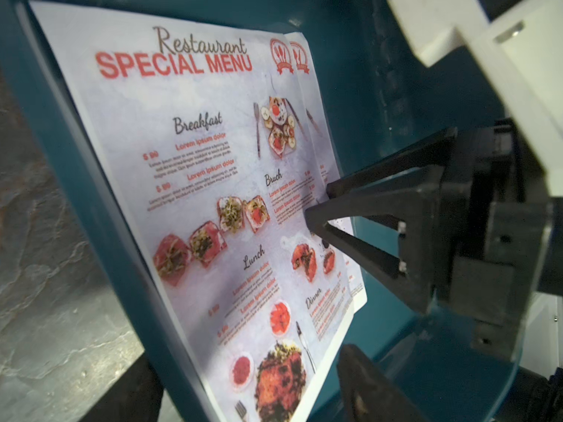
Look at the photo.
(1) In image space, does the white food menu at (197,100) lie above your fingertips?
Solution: yes
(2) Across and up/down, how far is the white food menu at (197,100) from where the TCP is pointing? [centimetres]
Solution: 2.2 centimetres to the left / 8.2 centimetres up
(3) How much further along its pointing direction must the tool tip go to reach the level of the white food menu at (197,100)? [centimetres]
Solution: roughly 5.8 centimetres
